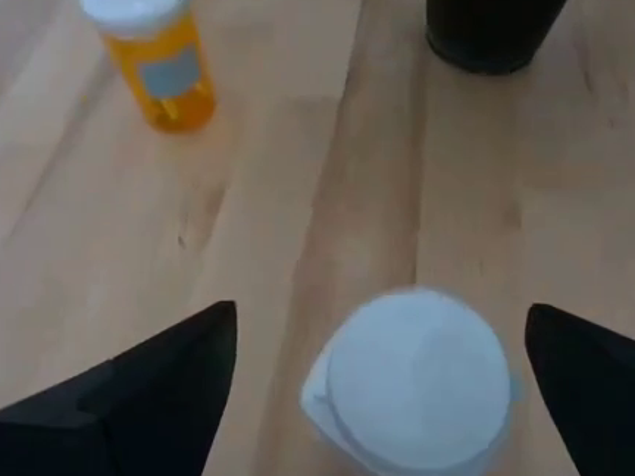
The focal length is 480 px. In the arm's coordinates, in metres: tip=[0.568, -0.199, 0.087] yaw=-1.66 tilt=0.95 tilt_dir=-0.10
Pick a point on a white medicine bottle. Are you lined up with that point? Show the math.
White medicine bottle: pixel (418, 382)
Spot straight below the gripper: (392, 329)
Gap right in the picture ~ 0.005 m
Gap up in the picture ~ -0.013 m
Picture right, in the arm's axes = (cos(yaw), sin(yaw)) = (cos(-1.66), sin(-1.66)) = (-0.089, -0.996)
Picture up, in the arm's axes = (-sin(yaw), cos(yaw)) = (0.996, -0.089)
Move = gap right * picture right + gap up * picture up = 0.005 * (-0.089, -0.996) + (-0.013) * (0.996, -0.089) = (-0.013, -0.004) m
Goal = tip + move = (0.568, -0.199) + (-0.013, -0.004) = (0.555, -0.203) m
Distance to move = sqrt((-0.013)**2 + (-0.004)**2) = 0.014 m
Lined up (within 0.02 m)? 0.014 < 0.02, so yes
